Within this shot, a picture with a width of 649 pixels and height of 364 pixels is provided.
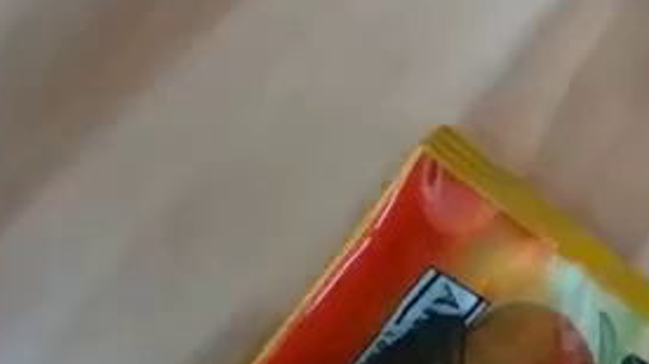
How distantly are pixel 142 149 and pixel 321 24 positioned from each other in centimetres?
2.1

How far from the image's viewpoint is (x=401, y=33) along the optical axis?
0.077 meters

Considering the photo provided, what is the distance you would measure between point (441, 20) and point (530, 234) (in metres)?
0.028

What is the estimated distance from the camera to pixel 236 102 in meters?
0.079

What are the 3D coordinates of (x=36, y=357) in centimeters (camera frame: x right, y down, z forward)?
(-2.8, 1.8, 8.3)

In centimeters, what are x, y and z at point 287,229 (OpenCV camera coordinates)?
(-0.3, 0.5, 8.3)

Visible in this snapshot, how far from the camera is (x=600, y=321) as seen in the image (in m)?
0.091

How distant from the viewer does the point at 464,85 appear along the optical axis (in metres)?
0.080

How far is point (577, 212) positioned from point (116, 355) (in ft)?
0.173

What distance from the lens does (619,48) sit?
0.079m

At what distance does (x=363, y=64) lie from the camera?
0.256 ft

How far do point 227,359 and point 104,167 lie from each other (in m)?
0.024

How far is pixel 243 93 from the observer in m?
0.078

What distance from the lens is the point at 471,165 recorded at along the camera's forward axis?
0.277 ft

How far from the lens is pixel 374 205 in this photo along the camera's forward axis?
8.5cm

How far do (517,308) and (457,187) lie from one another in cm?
1.8

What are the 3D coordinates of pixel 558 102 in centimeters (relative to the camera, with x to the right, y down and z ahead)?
(2.6, -0.9, 8.1)
